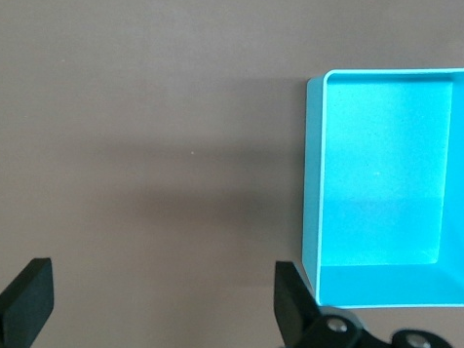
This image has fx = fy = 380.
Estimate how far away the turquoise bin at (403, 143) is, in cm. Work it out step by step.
Real size ≈ 33.2 cm
Edges: (402, 70), (402, 305)
Size in pixels = 305 - 70 = 235 px
Distance = focal length × real size / size in pixels = 380 × 33.2 / 235 = 53.7 cm
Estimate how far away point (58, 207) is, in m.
0.594
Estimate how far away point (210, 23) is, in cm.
55.7
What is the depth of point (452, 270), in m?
0.569
